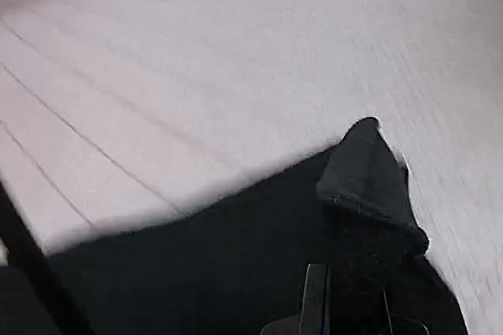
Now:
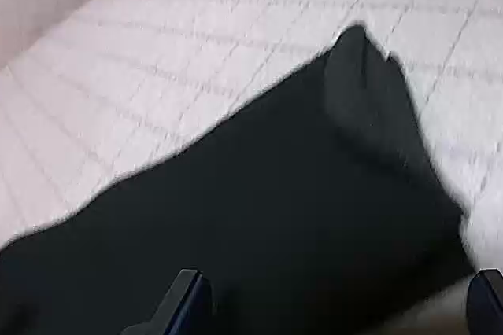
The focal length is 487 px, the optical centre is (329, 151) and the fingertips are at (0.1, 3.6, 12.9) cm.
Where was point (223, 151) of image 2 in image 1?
[225, 222]
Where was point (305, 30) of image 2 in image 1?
[296, 102]
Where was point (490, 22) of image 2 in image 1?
[489, 141]
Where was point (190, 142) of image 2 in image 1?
[185, 207]
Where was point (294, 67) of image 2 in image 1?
[294, 147]
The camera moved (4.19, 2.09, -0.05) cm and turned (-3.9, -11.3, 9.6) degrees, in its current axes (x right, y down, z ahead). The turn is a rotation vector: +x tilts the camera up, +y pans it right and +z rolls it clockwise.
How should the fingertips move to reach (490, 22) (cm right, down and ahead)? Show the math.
Same point in image 1: (489, 141)
Lens distortion: large, but it has little effect on this depth
Without the rotation = (489, 141) rotated by (3.9, 11.3, -9.6) degrees = (598, 68)
Shift in x = 598 - 490 = 108 px
Pixels from centre = 598 - 329 = 269 px
Depth = (focal length * move right - pixels from centre * move ahead) / shift = (487 * 4.19 - 269 * (-0.05)) / 108 = (2040.53 - (-13.45)) / 108 = 2053.98 / 108 = 19.0 cm
Right of the camera ≈ 6.7 cm
Down from the camera ≈ -5.4 cm
From the fingertips = (right, down, depth) - fingertips = (6.7, -5.4, 19.0) - (0.1, 3.6, 12.9) = (6.6, -9.0, 6.1) cm
Would the fingertips close on that exact spot? no
